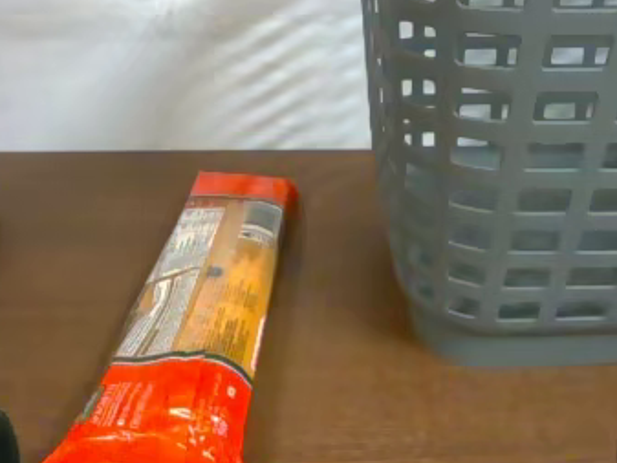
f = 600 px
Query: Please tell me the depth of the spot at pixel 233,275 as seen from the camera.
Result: approximately 36.8 centimeters
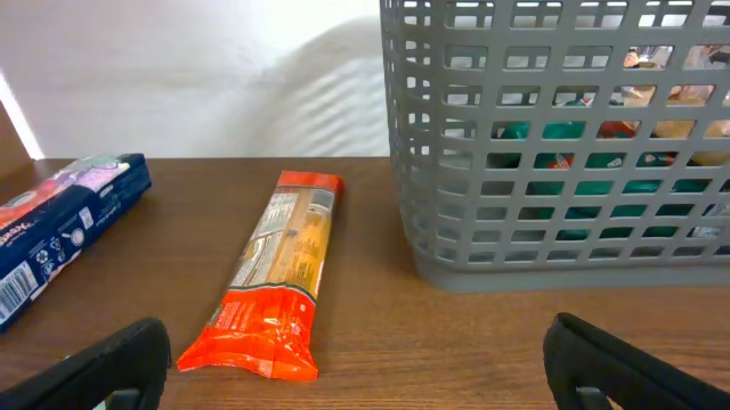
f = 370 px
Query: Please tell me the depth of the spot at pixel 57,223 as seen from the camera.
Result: approximately 35.2 centimeters
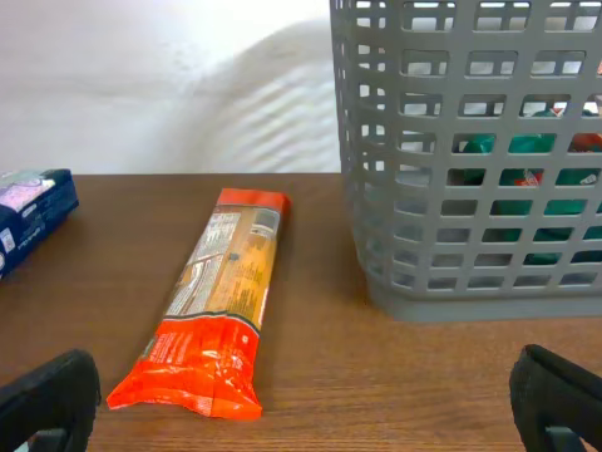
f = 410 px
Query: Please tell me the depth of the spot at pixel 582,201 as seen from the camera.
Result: approximately 26.3 centimeters
